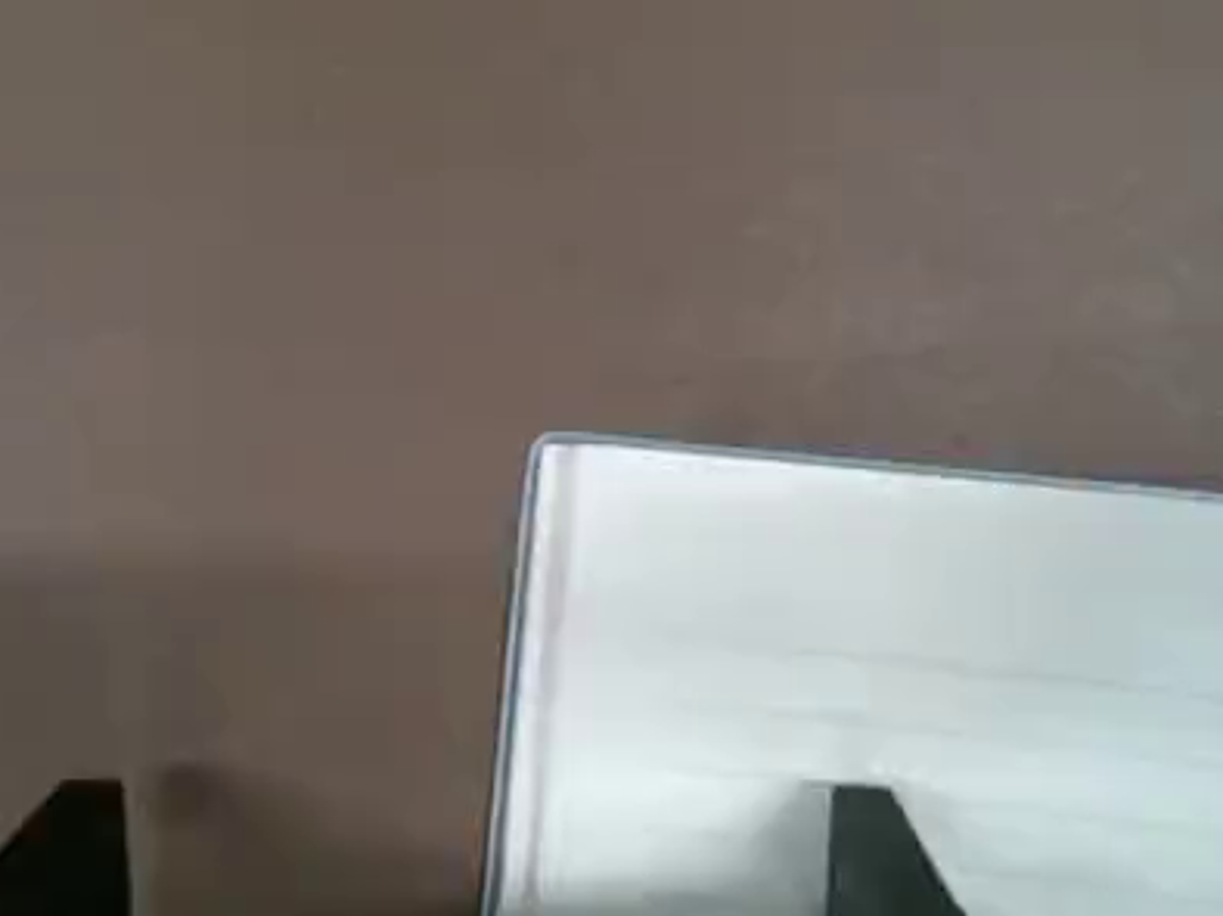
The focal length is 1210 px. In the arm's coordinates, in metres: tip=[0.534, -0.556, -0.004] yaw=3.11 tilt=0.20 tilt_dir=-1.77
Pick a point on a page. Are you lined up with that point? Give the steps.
Page: pixel (1041, 644)
Spot straight below the gripper: (484, 802)
Offset right in the picture ~ 0.068 m
Offset up in the picture ~ 0.021 m
Picture right, in the arm's axes = (cos(yaw), sin(yaw)) = (cos(3.11), sin(3.11)) = (-1.000, 0.032)
Picture up, in the arm's axes = (-sin(yaw), cos(yaw)) = (-0.032, -1.000)
Move = offset right * picture right + offset up * picture up = 0.068 * (-1.000, 0.032) + 0.021 * (-0.032, -1.000) = (-0.069, -0.019) m
Target = tip + move = (0.534, -0.556) + (-0.069, -0.019) = (0.465, -0.575) m
Length of the move = sqrt((-0.069)**2 + (-0.019)**2) = 0.072 m
Lined up (within 0.02 m)? 0.072 >= 0.02, so no
